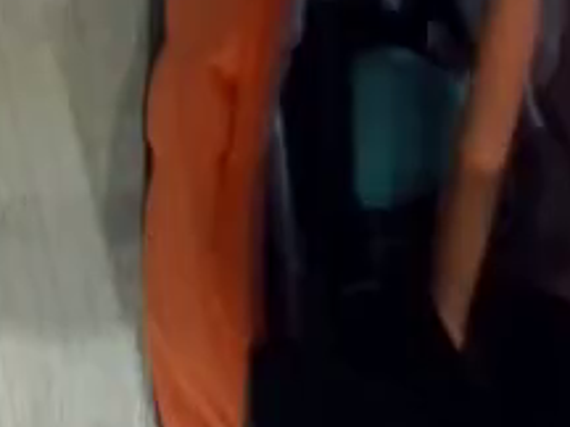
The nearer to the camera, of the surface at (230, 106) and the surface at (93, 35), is the surface at (230, 106).
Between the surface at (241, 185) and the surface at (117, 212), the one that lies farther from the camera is the surface at (117, 212).
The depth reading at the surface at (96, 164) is 0.258 m.
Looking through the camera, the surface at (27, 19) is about 0.239 m away.
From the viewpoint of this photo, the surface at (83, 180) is 0.259 m away.
